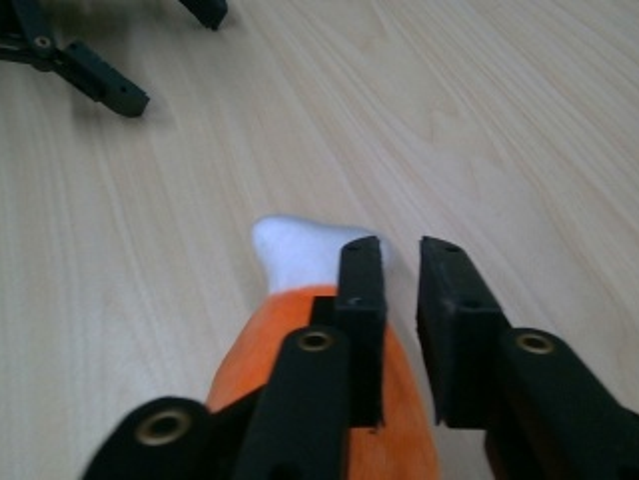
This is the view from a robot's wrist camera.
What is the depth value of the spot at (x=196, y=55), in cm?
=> 27
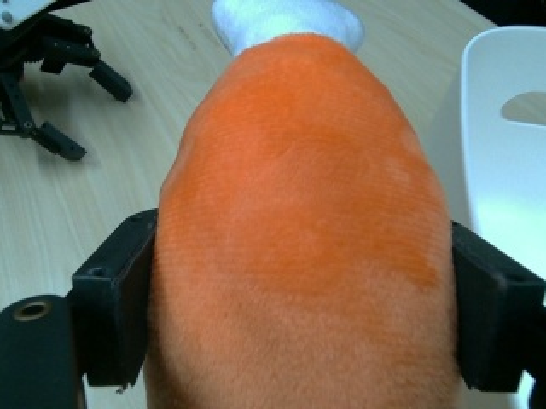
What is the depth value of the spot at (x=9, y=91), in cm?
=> 28
